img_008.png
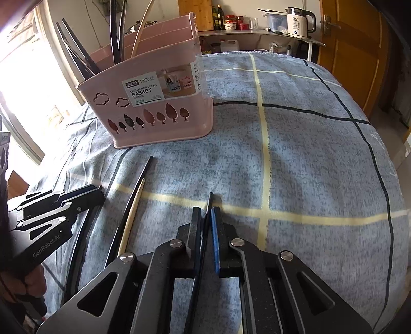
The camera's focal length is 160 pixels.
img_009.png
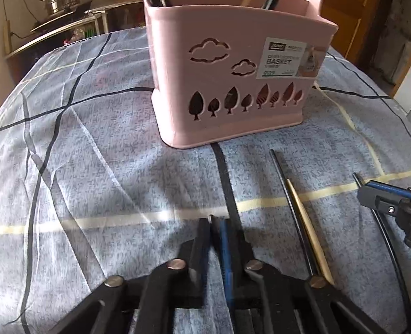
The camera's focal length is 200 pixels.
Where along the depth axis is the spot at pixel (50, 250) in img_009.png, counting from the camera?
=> 0.106m
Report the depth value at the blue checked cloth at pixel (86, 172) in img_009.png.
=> 0.145m
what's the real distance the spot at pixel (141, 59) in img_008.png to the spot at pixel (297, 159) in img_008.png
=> 0.175m
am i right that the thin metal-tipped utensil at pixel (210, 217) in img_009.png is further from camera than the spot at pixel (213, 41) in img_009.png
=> Yes
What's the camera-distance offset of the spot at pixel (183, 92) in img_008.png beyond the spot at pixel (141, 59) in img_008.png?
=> 0.035m
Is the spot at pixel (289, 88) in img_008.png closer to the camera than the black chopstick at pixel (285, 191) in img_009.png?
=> No
